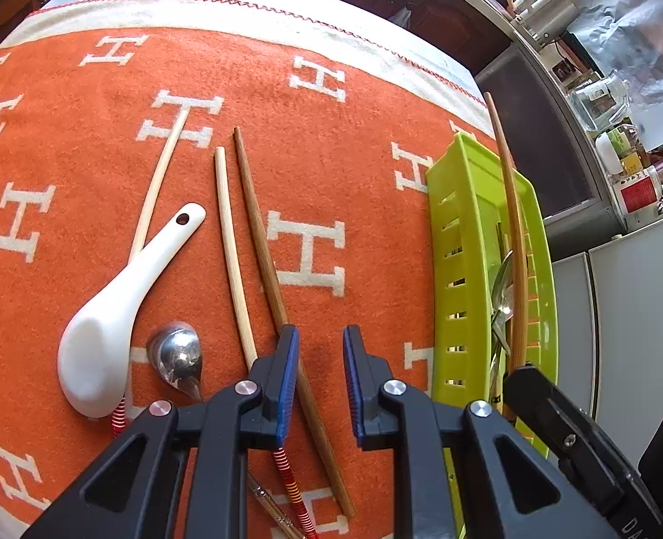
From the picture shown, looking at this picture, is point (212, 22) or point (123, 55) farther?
point (212, 22)

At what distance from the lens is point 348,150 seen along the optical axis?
0.183 metres

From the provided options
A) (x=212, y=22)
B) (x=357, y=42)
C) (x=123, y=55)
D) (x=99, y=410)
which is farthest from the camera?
(x=357, y=42)

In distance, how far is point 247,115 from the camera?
15.7 cm

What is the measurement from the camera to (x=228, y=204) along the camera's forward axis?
0.136 m

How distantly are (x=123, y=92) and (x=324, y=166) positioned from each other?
14.8 cm

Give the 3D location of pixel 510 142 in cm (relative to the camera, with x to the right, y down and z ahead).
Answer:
(51.6, -35.4, 64.0)

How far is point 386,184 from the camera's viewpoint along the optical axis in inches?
7.48

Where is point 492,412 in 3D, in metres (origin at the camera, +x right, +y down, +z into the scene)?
(0.045, 0.040, 0.064)

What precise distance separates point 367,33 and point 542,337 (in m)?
0.367

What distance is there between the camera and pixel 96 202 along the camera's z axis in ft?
0.353

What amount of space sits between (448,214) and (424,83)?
19.2 cm

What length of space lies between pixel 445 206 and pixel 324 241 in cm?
9.2

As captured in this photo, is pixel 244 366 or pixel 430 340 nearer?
pixel 244 366

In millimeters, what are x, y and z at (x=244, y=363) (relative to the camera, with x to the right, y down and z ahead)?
(-40, 45, 126)

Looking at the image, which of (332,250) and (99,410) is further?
(332,250)

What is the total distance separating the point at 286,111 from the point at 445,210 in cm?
12.8

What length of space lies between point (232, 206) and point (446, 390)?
16.3 cm

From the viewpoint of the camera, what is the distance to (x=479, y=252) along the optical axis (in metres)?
0.149

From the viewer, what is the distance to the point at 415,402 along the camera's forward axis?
0.072 meters

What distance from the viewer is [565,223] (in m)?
0.502

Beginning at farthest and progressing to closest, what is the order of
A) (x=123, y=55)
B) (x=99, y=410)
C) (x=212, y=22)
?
(x=212, y=22) → (x=123, y=55) → (x=99, y=410)

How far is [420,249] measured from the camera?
18.9 centimetres
